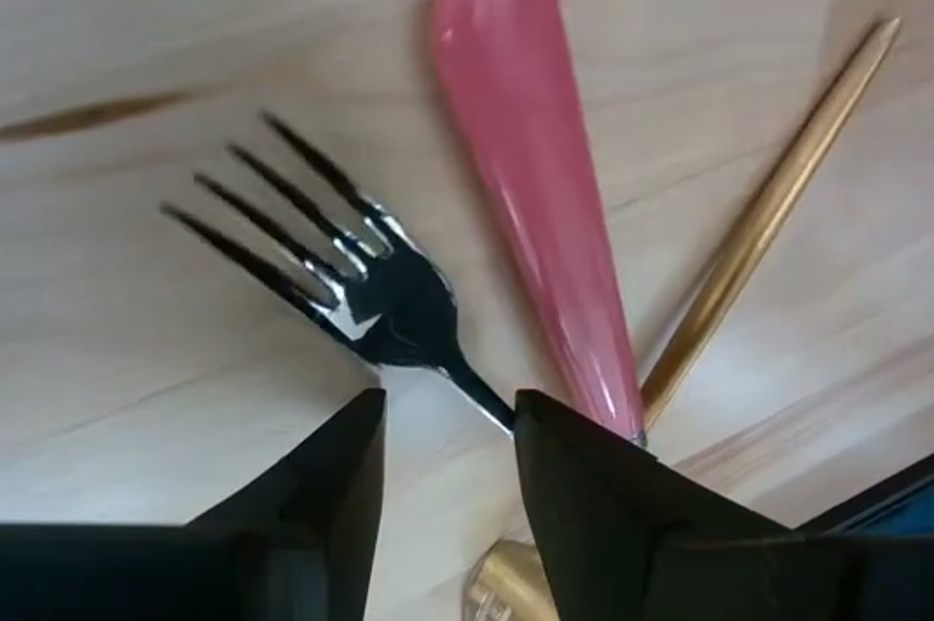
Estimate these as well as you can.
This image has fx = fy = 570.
Q1. how far forward must the claw go to be level with the slim gold handle near (776, 201)
A1. 1.1cm

Q2. How far does the silver-headed fork near (353, 279) sit from the gripper fingertips?
Options: 9.9cm | 16.4cm | 3.5cm | 5.9cm
A2. 3.5cm

Q3. Find the offset of the pink handle near (540, 220) from the fingertip point, expressed in the gripper frame.
Options: 1.3cm to the right, 3.8cm up and 0.6cm back | 1.3cm to the right, 3.8cm down and 0.6cm back
A3. 1.3cm to the right, 3.8cm up and 0.6cm back

Q4. The slim gold handle near (776, 201), left or right of the fingertips, and how much?
Options: 6.2cm to the right | 6.2cm to the left
A4. 6.2cm to the right

Q5. Does pointing the jaws straight at the slim gold handle near (776, 201) require an upward or a downward shift in the gripper camera image?
Options: up | down
A5. up

